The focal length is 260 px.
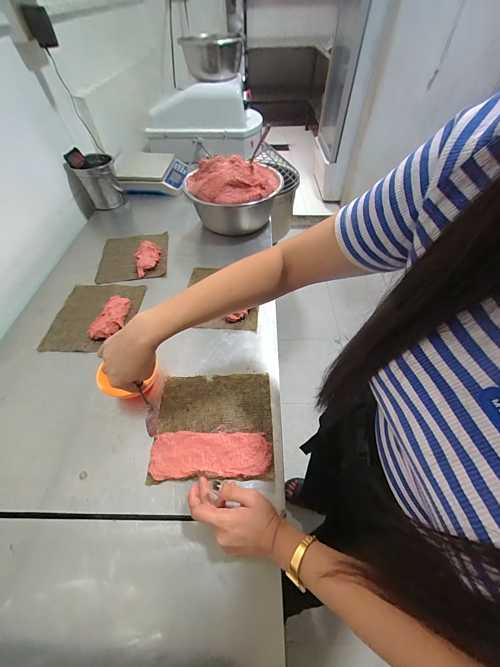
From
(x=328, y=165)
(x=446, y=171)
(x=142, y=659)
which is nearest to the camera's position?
(x=446, y=171)

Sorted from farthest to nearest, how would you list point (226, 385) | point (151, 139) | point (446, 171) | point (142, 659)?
point (151, 139)
point (226, 385)
point (142, 659)
point (446, 171)

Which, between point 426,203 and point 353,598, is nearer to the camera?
point 426,203

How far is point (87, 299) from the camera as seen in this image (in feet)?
2.159

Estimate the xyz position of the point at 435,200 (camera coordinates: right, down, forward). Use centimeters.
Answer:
(12.9, -9.3, 18.4)

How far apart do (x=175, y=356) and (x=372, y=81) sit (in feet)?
6.978

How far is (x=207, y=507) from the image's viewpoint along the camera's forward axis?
344 mm

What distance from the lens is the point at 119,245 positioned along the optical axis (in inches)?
30.91

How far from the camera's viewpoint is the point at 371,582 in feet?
0.788

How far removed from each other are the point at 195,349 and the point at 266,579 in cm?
38.3

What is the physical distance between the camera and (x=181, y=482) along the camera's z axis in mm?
409

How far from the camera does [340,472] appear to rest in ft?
3.425

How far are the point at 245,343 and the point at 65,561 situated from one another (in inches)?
17.08

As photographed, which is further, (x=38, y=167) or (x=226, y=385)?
(x=38, y=167)

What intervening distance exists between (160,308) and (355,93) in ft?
7.162

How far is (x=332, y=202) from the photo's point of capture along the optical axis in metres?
2.214

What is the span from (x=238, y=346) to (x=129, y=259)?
16.87 inches

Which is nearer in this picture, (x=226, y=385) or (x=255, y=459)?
(x=255, y=459)

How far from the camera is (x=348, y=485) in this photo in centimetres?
102.0

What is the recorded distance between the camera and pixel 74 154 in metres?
0.840

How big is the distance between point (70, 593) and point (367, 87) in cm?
247.6

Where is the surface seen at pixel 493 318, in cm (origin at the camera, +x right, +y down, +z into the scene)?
(14.4, -0.9, 15.7)

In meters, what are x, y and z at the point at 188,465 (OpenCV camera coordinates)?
(-0.096, 0.207, 0.414)
